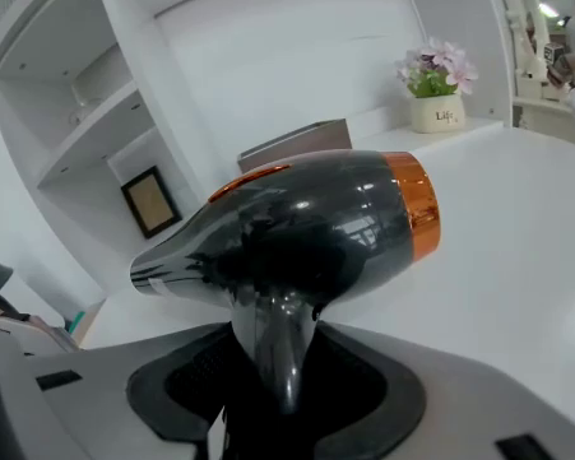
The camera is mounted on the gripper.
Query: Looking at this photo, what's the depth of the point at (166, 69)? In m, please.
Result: roughly 0.235 m
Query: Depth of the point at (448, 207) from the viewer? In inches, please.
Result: roughly 7.1 in
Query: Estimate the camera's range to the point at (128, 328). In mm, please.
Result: roughly 192 mm
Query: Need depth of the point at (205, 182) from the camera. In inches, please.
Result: roughly 10.3 in
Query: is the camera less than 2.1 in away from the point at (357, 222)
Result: no
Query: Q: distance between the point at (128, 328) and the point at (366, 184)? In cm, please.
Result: roughly 31.0 cm
